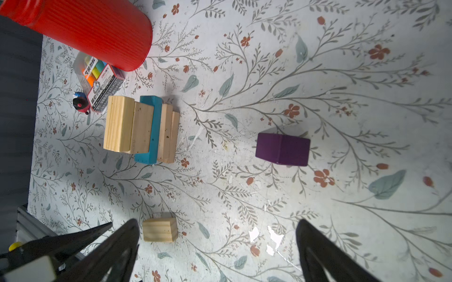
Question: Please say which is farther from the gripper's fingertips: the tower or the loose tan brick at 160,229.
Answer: The loose tan brick

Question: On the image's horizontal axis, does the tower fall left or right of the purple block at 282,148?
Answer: Left

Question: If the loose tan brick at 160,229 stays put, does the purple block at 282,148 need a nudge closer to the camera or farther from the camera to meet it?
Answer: Farther

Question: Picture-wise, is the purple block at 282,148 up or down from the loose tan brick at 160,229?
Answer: Up

